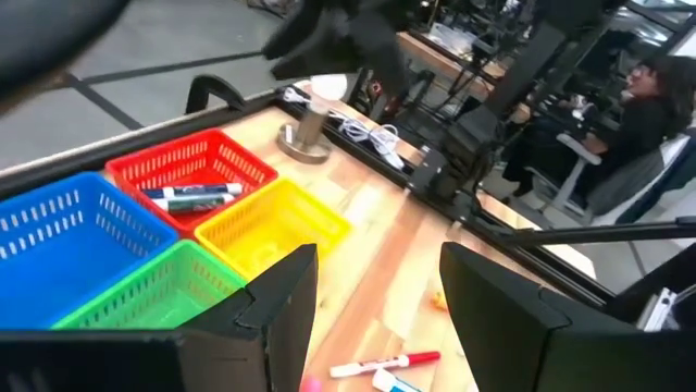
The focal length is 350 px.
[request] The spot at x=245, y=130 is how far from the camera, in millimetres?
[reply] ~590 millimetres.
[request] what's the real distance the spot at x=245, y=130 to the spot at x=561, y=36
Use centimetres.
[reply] ~49.0 centimetres.
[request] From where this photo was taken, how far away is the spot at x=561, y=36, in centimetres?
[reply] ~47.4 centimetres.
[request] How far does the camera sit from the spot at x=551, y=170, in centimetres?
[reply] ~206.6 centimetres.
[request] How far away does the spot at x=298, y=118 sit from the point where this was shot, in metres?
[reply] ~0.682 metres.
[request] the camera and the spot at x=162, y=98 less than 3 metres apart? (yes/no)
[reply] Yes.
